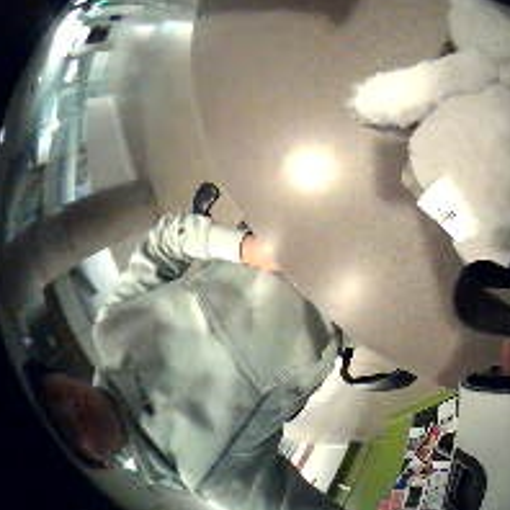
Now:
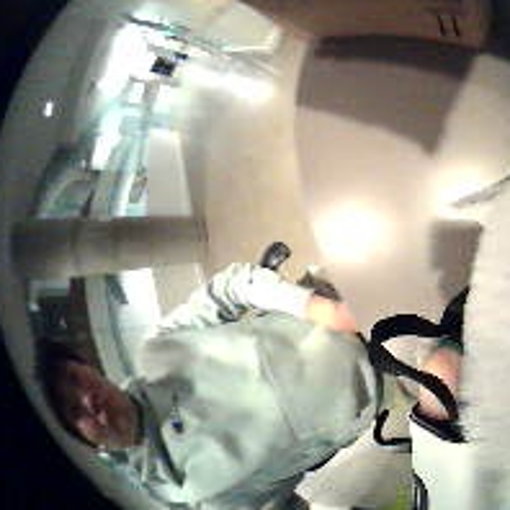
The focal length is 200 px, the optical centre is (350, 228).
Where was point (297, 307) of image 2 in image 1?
[233, 251]
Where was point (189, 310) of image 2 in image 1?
[130, 277]
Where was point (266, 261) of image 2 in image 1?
[198, 206]
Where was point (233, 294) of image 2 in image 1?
[167, 249]
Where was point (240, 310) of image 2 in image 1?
[181, 266]
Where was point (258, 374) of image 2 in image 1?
[208, 332]
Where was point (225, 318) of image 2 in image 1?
[166, 276]
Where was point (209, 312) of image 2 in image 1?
[149, 275]
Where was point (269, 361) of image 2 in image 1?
[216, 316]
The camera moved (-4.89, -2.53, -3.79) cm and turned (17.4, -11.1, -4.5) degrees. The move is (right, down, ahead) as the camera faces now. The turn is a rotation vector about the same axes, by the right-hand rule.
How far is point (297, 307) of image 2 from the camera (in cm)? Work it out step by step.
Match in image 1: (233, 251)
Lens distortion: too large to triangulate
Estimated depth ≈ 37.1 cm
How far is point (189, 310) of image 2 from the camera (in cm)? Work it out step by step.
Match in image 1: (130, 277)
Lens distortion: too large to triangulate
Estimated depth ≈ 35.4 cm
